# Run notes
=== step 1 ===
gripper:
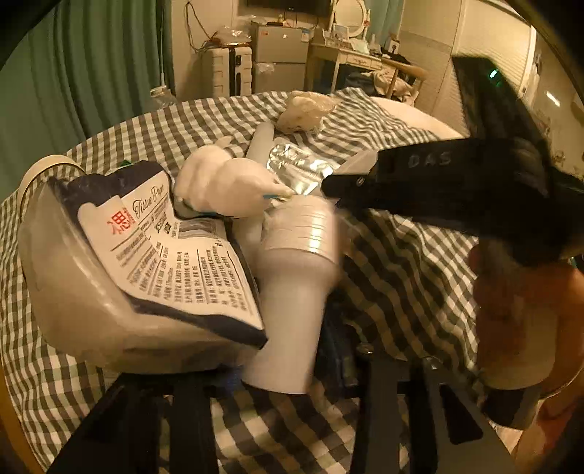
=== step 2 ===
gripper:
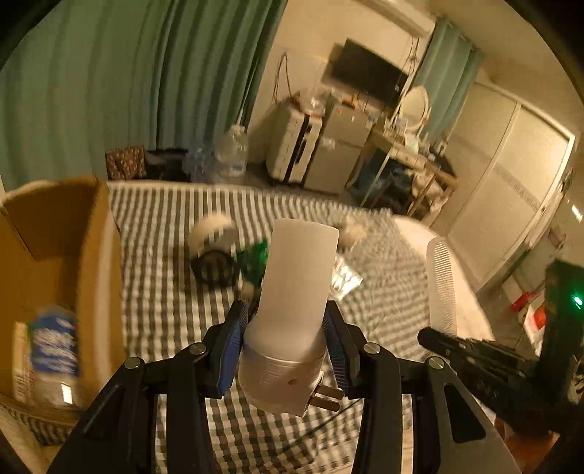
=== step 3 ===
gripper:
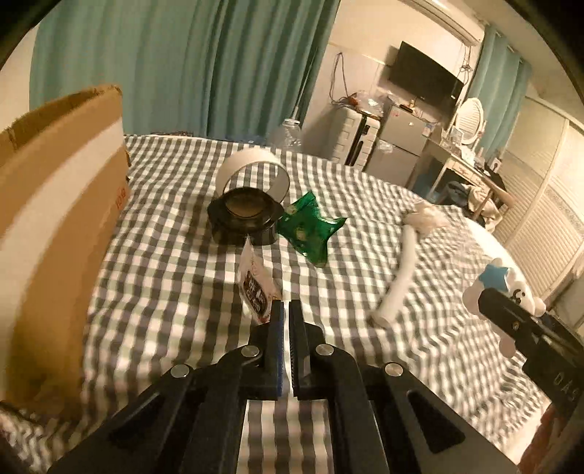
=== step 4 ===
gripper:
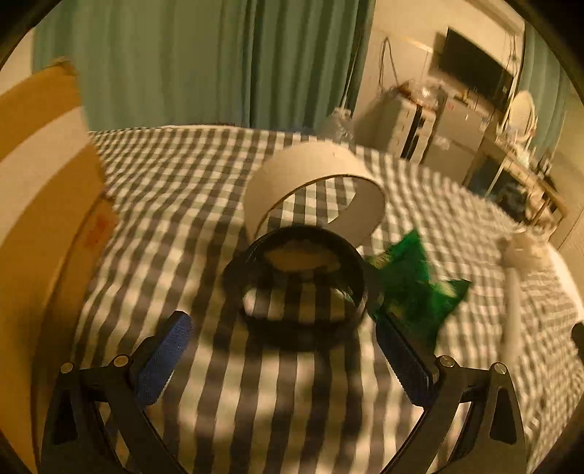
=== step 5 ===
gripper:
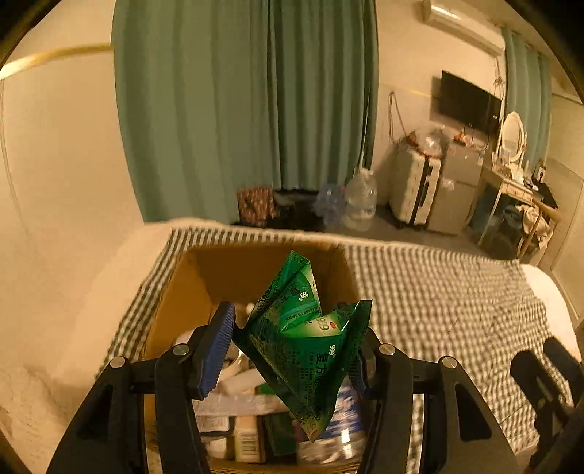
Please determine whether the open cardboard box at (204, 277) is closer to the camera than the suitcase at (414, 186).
Yes

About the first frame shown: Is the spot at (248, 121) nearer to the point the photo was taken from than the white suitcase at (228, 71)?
Yes

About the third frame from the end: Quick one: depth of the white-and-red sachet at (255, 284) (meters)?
About 0.143 metres

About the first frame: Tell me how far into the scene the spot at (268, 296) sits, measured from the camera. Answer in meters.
About 0.091 metres

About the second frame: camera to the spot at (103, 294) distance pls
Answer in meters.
About 0.168 metres

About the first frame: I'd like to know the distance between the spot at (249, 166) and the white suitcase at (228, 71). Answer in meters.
About 1.363 metres

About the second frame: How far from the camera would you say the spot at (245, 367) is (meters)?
About 0.099 metres

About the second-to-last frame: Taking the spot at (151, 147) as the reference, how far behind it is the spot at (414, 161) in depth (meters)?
About 0.950 metres

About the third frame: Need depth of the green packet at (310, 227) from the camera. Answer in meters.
About 0.234 metres

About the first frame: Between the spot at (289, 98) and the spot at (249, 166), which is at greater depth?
The spot at (289, 98)

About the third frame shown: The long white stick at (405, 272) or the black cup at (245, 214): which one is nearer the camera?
The black cup

